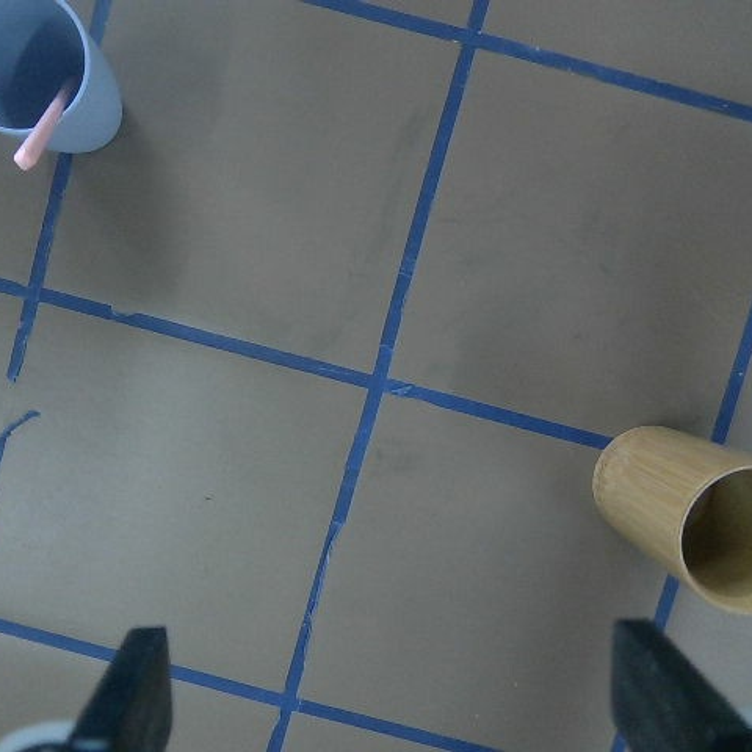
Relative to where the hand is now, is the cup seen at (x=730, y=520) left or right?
Right.

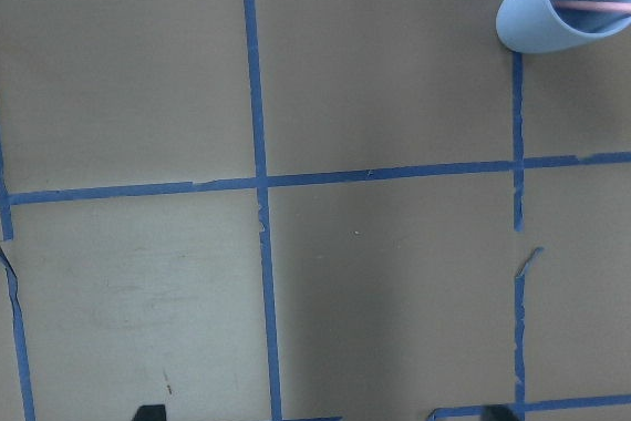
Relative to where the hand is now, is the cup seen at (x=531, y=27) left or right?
Right.

